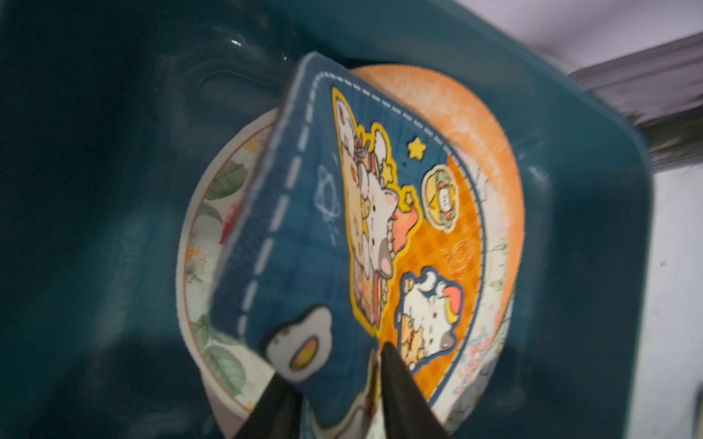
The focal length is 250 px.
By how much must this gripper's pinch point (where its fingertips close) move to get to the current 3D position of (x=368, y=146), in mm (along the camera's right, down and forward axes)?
(10, -84, 28)

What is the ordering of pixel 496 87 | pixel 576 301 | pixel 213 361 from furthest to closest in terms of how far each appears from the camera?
pixel 576 301 → pixel 496 87 → pixel 213 361

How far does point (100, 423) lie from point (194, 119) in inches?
5.95

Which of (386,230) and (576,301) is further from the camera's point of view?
(576,301)

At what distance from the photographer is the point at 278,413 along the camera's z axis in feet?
0.203

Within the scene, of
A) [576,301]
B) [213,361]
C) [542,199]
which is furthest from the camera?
[542,199]

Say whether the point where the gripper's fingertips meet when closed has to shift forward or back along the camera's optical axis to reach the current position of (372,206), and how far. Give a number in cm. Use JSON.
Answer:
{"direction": "forward", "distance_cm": 2.9}

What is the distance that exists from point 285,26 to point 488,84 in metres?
0.124

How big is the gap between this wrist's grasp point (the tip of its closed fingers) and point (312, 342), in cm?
4.1

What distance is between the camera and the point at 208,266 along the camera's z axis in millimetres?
128

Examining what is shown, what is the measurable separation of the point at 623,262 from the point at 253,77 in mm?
288

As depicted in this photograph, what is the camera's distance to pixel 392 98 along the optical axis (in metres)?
0.133

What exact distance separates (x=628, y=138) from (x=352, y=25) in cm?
20.1

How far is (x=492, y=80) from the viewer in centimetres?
14.9

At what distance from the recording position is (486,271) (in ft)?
0.544

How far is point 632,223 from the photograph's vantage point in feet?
0.599

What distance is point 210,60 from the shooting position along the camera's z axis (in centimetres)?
13.9

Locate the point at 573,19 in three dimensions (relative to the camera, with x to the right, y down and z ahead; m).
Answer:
(0.216, -0.176, 0.234)

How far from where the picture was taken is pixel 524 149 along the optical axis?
0.690ft

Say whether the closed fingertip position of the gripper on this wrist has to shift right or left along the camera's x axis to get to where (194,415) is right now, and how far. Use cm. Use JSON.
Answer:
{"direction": "left", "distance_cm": 8.7}

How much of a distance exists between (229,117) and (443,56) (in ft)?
0.422

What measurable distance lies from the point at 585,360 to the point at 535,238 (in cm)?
9.5

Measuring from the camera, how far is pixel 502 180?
0.170m

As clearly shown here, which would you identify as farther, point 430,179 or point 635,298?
point 635,298

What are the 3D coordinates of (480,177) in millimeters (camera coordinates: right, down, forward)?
(86, -23, 159)

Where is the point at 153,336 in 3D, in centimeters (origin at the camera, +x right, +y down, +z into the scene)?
(-10.8, 6.3, 13.6)

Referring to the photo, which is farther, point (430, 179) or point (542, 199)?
point (542, 199)
